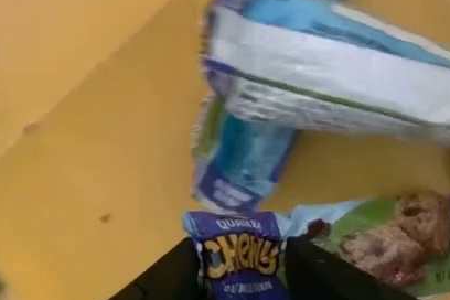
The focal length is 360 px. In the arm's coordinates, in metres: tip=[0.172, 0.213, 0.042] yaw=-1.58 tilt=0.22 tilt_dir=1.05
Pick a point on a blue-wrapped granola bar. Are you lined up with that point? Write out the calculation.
Blue-wrapped granola bar: pixel (243, 269)
Where the gripper would land: (244, 250)
Error right in the image ≈ 0.001 m
Error up in the image ≈ 0.000 m
Image right, in the arm's axes = (cos(yaw), sin(yaw)) = (cos(-1.58), sin(-1.58)) = (-0.009, -1.000)
Image up, in the arm's axes = (-sin(yaw), cos(yaw)) = (1.000, -0.009)
Move = error right × image right + error up × image up = 0.001 × (-0.009, -1.000) + 0.000 × (1.000, -0.009) = (0.000, -0.001) m
Target = tip + move = (0.172, 0.213) + (0.000, -0.001) = (0.172, 0.212) m
Distance to move = √(0.000² + (-0.001)²) = 0.001 m
Lined up (within 0.02 m)? 0.001 < 0.02, so yes
